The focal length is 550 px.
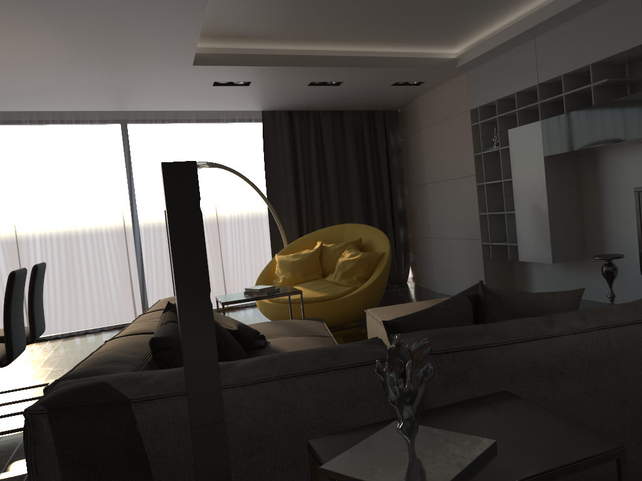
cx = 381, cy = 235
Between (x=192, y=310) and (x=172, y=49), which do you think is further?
(x=172, y=49)

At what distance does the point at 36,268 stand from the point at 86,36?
1.69 m

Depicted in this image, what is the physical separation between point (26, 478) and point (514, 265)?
477 cm

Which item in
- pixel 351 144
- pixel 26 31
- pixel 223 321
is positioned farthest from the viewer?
pixel 351 144

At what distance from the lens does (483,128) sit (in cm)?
578

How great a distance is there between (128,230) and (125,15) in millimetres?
3705

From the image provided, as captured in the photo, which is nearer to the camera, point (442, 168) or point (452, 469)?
point (452, 469)

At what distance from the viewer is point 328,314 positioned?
16.7 feet

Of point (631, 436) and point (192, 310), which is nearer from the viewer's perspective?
point (192, 310)

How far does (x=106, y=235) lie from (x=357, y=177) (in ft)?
10.6

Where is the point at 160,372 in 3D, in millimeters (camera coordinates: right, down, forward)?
(-671, 417, 1675)

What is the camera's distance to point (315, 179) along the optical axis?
24.2ft

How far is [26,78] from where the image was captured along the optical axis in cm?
463

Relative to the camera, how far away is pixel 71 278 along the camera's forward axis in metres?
6.37

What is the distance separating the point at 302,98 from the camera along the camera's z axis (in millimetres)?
6405

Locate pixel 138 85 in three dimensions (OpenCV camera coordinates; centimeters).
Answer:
(-228, -141, 518)

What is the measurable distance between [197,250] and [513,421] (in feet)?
2.86

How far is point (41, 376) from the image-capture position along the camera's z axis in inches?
183

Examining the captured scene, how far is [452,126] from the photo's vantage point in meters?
6.28

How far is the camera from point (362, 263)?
5380 mm

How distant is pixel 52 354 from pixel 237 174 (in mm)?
2560

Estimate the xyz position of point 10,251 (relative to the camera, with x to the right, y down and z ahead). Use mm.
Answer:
(-4098, 182, 6087)

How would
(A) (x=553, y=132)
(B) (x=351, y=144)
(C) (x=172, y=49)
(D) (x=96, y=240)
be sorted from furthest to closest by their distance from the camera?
(B) (x=351, y=144) → (D) (x=96, y=240) → (A) (x=553, y=132) → (C) (x=172, y=49)
